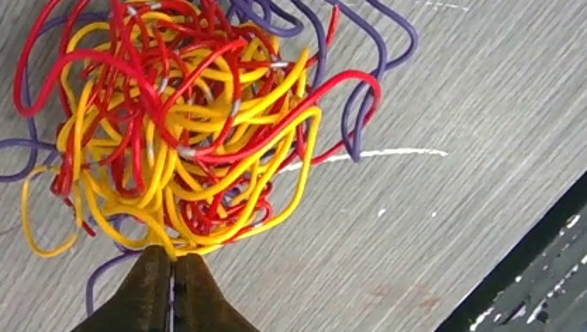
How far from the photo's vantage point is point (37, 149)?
6.78 inches

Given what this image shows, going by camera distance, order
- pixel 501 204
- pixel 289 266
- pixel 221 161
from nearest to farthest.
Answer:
pixel 221 161 < pixel 289 266 < pixel 501 204

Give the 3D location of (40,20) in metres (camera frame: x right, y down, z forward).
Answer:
(-0.068, -0.040, 0.156)

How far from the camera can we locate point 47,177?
17.9 centimetres

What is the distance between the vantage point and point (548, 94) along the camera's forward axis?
9.41 inches

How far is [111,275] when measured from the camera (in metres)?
0.203

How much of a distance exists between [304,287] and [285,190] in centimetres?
4.7

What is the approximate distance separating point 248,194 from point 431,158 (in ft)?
0.325

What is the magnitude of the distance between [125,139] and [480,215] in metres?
0.161

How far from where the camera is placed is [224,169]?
144mm

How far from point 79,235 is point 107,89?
0.230 feet

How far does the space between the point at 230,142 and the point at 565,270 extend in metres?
0.204

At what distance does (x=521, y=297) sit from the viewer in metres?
0.289

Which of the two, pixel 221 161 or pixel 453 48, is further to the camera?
pixel 453 48

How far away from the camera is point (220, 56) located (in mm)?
140

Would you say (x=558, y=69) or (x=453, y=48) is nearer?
(x=453, y=48)

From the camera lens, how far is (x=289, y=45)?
19.0 centimetres

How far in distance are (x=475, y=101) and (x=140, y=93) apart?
5.24 inches

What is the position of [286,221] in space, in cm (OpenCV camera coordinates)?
(-0.3, 2.0, 22.1)

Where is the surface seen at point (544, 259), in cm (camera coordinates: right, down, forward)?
(10.5, 4.0, 28.2)

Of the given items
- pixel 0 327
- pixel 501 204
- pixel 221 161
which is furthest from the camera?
pixel 501 204

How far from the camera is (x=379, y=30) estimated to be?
20.1 centimetres

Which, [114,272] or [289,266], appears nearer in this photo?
[114,272]
